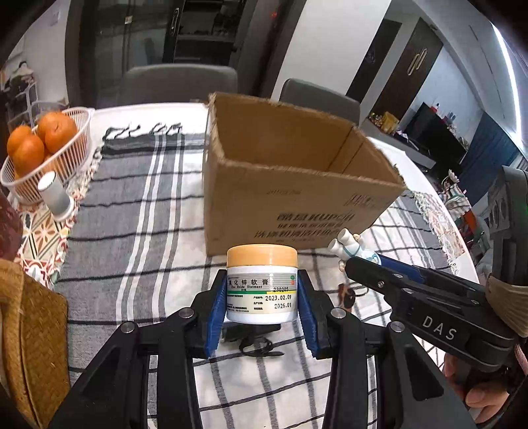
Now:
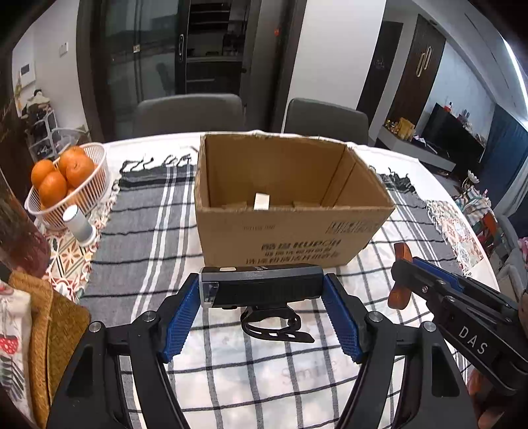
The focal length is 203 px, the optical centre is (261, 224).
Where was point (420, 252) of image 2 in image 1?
[411, 239]
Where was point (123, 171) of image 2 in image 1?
[106, 138]
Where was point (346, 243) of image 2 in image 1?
[357, 220]
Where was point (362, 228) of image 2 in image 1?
[375, 205]
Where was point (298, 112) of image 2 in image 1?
[293, 92]
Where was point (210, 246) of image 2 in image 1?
[223, 213]
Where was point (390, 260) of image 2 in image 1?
[385, 243]
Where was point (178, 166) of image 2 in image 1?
[168, 134]
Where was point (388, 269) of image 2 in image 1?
[385, 252]
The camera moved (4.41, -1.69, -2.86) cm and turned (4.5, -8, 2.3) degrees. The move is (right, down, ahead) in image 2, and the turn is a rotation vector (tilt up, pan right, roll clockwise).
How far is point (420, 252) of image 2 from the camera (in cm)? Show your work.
Same point in image 1: (411, 239)
Lens distortion: too large to triangulate
Depth by eye: about 36.9 cm
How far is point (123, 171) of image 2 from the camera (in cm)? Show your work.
Same point in image 1: (106, 138)
Lens distortion: too large to triangulate
Depth by eye: about 40.9 cm
